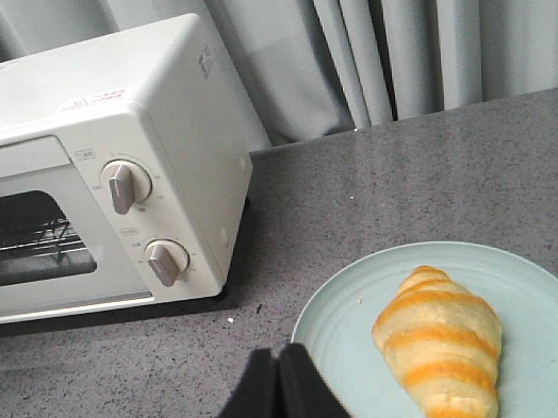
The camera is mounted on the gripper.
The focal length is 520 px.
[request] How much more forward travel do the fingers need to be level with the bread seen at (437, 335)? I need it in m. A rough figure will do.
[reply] 0.19 m
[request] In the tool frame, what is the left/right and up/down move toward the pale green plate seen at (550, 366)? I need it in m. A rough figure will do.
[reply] 0.18 m to the right, 0.13 m down
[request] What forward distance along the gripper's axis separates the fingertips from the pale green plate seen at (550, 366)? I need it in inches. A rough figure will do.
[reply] 8 in
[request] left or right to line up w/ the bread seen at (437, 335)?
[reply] Right
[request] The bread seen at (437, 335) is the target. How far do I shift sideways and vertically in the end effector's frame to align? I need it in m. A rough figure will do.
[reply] 0.10 m to the right, 0.10 m down
